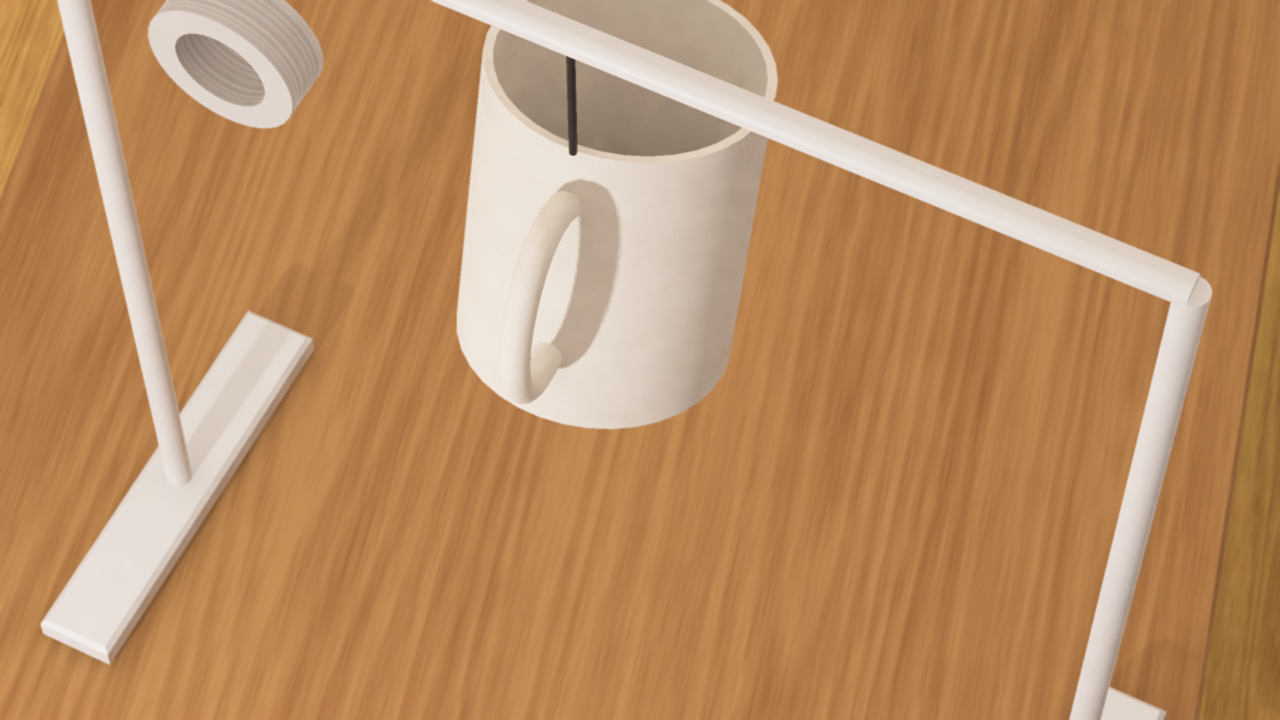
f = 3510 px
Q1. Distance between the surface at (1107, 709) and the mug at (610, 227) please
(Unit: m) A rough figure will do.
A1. 0.4 metres

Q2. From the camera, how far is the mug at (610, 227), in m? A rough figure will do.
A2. 1.1 metres

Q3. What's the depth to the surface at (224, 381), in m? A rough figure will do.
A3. 1.4 metres

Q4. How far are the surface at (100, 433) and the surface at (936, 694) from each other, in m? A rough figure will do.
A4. 0.4 metres

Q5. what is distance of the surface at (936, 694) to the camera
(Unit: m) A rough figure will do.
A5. 1.3 metres

